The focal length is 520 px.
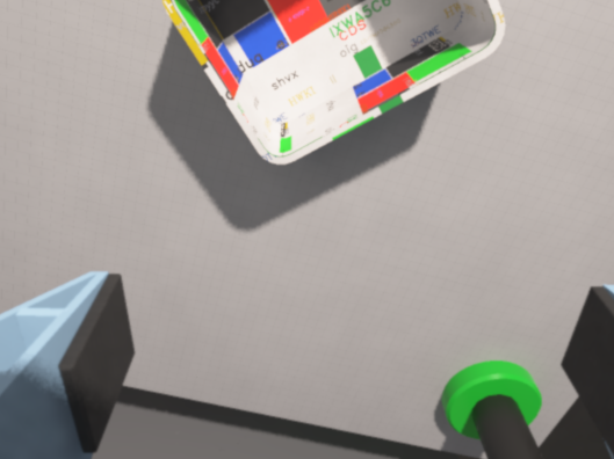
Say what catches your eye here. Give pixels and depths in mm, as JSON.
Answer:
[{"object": "bin", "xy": [330, 30], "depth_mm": 341}]

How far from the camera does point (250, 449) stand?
0.629m

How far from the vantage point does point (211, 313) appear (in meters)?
0.460

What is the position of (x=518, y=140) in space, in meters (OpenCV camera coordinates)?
(0.156, -0.066, 0.385)

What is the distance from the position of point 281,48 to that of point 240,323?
0.245m

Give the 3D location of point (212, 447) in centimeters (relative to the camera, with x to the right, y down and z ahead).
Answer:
(-11.2, 26.0, 61.5)

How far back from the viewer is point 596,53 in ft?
1.166

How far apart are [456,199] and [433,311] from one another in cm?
11.1

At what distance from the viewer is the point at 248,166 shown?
39.1 cm

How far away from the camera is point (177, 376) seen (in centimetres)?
49.8

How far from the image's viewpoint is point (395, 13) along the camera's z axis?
1.103 feet

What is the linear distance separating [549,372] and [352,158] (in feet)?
0.975

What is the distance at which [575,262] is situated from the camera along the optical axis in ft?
1.445

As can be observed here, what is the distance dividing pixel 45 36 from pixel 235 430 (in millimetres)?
496

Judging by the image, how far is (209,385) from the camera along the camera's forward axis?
0.505 meters
